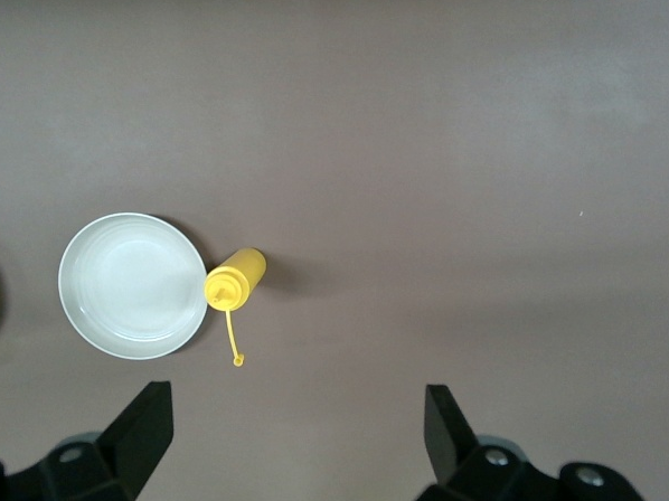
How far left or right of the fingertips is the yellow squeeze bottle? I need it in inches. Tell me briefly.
Estimate: 3.4 inches to the left.
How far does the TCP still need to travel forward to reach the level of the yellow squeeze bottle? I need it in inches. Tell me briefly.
10.7 inches or so.
